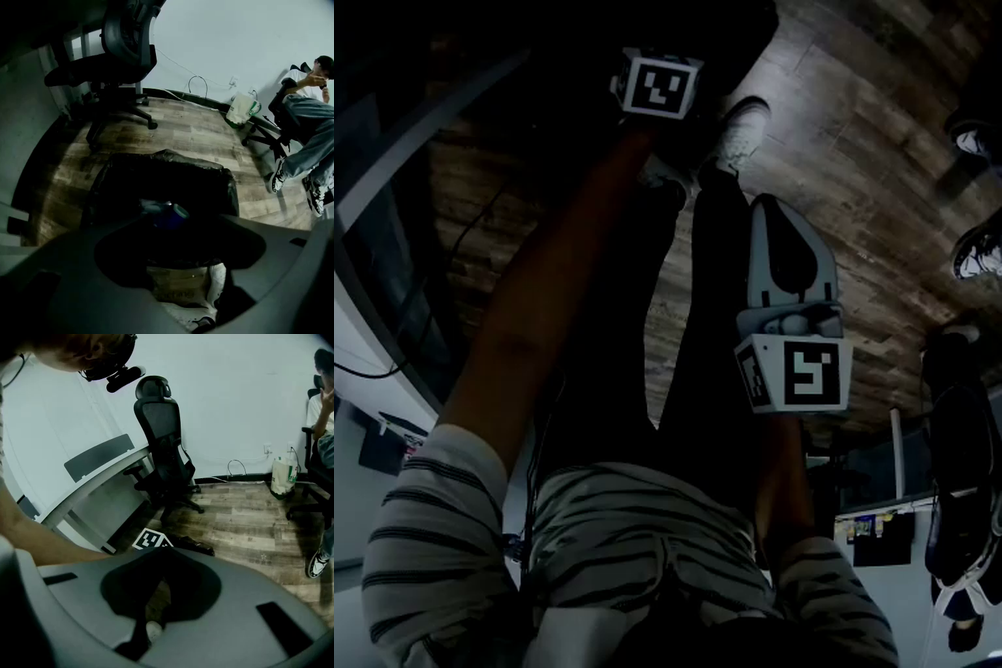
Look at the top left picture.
the depth at the trash bin @ (225, 184)? [inches]

7.0

the depth at the spot at (222, 144)? [inches]

26.3

the depth at the spot at (219, 166)? [inches]

7.9

the depth at the spot at (173, 124)? [inches]

28.6

the depth at the spot at (98, 167)? [inches]

19.9

the depth at the spot at (184, 127)? [inches]

28.3

Which is farther out, the spot at (232, 171) or the spot at (231, 111)?

spot at (231, 111)

